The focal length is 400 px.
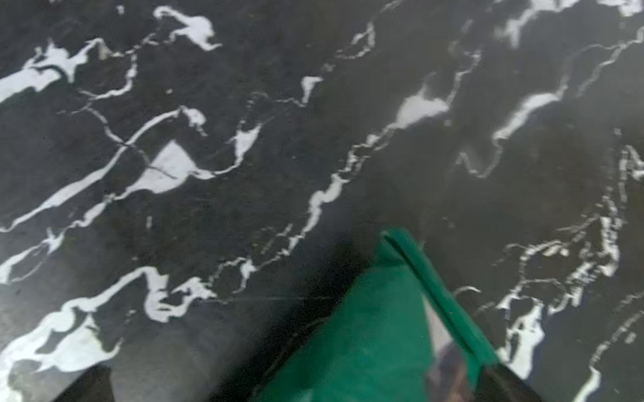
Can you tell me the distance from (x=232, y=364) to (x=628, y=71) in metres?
0.261

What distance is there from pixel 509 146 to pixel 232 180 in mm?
139

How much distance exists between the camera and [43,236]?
0.411 feet

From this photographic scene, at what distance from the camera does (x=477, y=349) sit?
0.172m

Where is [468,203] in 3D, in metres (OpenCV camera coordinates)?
(0.069, 0.000, 0.195)

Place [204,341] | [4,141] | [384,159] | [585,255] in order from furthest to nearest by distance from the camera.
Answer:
[585,255]
[384,159]
[204,341]
[4,141]

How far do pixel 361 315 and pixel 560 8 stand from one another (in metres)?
0.187

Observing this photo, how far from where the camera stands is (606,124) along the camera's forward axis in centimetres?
23.2

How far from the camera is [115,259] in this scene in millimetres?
134

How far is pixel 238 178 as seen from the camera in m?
0.149

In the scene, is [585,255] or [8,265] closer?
[8,265]

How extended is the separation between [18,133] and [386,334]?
13.7 cm

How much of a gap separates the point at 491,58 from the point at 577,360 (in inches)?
6.27

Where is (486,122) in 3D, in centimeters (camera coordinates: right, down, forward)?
(7.9, -3.6, 19.6)

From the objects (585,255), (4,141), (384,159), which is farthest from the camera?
(585,255)

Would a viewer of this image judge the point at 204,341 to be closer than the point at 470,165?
Yes

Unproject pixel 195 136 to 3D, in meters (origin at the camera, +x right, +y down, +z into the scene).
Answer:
(-0.046, -0.023, 0.142)

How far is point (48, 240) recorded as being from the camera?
0.126m

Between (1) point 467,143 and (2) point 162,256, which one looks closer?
(2) point 162,256

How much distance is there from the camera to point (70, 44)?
0.124m

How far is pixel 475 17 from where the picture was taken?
0.190 m

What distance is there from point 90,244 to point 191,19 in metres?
0.081

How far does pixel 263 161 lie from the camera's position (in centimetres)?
15.3
